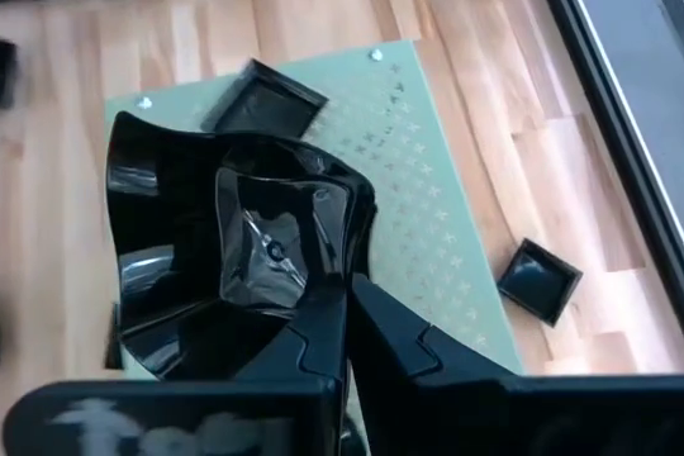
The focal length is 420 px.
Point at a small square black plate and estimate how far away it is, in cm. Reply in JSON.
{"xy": [537, 283], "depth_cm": 39.5}
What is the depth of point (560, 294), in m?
0.39
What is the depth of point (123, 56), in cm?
48.1
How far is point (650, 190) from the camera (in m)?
0.41
